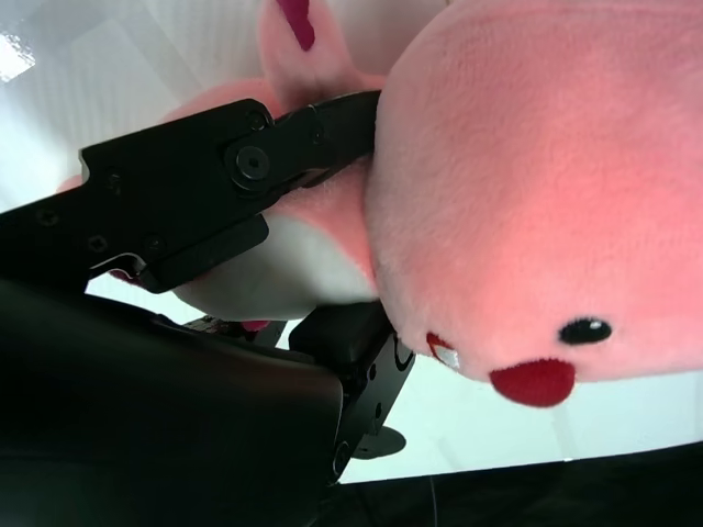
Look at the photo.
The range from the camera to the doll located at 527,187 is 80 mm.
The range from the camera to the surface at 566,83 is 76 mm.
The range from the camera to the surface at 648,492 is 527 mm.
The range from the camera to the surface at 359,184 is 102 mm.
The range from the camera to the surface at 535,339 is 84 mm.
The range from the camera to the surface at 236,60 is 150 mm.
